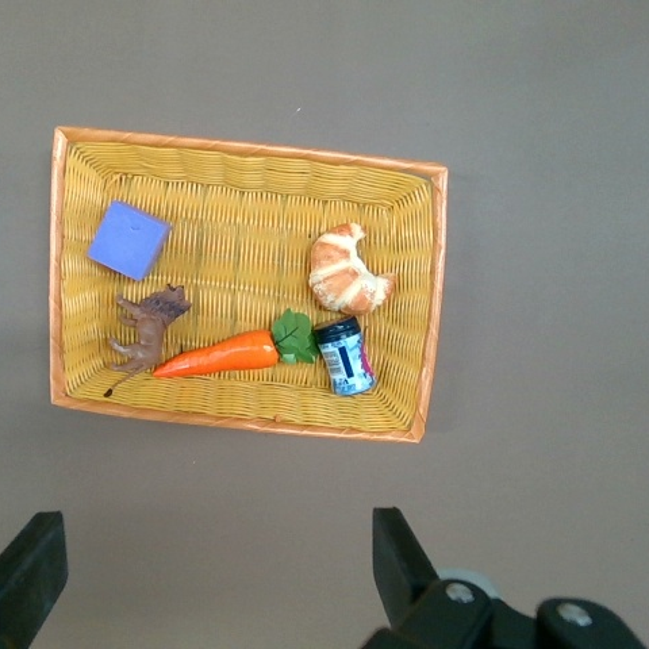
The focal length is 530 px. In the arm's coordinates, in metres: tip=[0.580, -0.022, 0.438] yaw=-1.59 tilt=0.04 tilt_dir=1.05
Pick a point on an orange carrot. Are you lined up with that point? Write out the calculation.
Orange carrot: at (250, 350)
Where the gripper would land: (255, 345)
Gap right in the image ≈ -0.005 m
Gap up in the image ≈ -0.005 m
Image right, in the arm's axes = (cos(yaw), sin(yaw)) = (cos(-1.59), sin(-1.59)) = (-0.019, -1.000)
Image up, in the arm's axes = (-sin(yaw), cos(yaw)) = (1.000, -0.019)
Move = gap right × image right + gap up × image up = -0.005 × (-0.019, -1.000) + (-0.005) × (1.000, -0.019) = (-0.005, 0.005) m
New position = tip + move = (0.580, -0.022) + (-0.005, 0.005) = (0.575, -0.017) m
Distance to move = √((-0.005)² + 0.005²) = 0.007 m
Lined up (within 0.02 m)? 0.007 < 0.02, so yes
